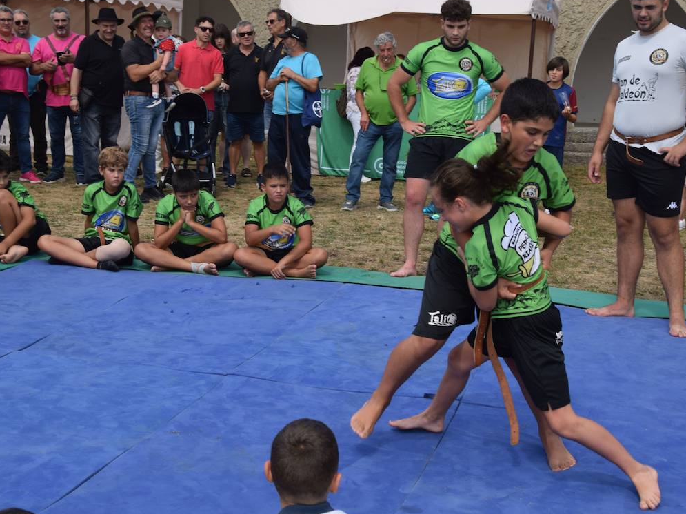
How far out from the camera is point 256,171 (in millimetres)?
11502

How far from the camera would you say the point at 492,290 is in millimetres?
2963

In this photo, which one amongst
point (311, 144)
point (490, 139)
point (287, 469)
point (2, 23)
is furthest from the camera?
point (311, 144)

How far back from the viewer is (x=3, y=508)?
9.53 ft

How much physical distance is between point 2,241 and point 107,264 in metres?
0.84

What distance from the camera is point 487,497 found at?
10.2 feet

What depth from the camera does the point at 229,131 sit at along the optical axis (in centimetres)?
1011

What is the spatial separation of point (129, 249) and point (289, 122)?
132 inches

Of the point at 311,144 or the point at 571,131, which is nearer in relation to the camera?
the point at 311,144

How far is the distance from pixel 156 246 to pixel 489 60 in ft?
8.34

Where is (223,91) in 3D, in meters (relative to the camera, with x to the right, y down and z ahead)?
(-1.32, -1.82, 10.02)

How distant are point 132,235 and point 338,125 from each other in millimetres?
5383

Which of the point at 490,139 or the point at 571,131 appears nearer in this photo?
the point at 490,139

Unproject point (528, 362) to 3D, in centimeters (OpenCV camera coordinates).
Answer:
(63, 36, 309)

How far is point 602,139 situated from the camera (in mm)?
5310

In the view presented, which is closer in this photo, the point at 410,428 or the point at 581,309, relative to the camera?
the point at 410,428

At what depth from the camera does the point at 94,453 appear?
3.31 metres

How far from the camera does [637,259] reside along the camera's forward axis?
524cm

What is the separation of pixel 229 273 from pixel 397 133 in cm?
385

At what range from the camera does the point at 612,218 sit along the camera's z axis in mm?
9078

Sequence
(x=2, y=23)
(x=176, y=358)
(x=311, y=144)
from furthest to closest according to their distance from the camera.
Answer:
(x=311, y=144) → (x=2, y=23) → (x=176, y=358)

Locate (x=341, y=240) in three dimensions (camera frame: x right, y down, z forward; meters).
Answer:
(-0.01, -0.14, 7.63)

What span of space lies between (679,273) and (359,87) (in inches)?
194
